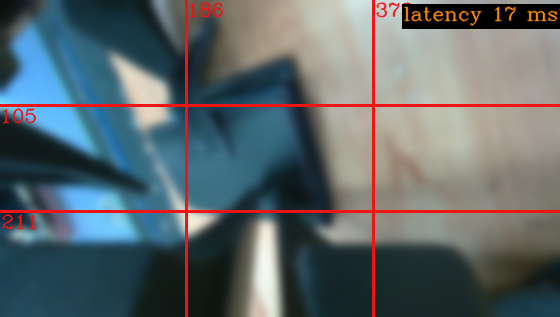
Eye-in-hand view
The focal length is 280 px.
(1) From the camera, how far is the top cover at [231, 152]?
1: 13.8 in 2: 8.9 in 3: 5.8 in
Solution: 3
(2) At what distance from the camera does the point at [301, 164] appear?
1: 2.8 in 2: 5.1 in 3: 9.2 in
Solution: 2
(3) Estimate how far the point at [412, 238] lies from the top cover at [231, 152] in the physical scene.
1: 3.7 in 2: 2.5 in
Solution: 1
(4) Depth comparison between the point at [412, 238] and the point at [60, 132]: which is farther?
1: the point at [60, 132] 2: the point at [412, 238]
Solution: 1
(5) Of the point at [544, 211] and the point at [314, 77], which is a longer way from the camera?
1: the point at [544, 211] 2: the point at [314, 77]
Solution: 2
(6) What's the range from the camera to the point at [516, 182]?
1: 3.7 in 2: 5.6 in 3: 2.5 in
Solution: 1
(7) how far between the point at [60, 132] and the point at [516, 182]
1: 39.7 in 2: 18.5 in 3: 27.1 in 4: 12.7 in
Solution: 2
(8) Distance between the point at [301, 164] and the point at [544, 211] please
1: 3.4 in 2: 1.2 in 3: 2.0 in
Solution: 1
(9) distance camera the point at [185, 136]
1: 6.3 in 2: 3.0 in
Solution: 1
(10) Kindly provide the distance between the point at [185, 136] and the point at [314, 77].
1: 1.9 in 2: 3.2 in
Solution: 2
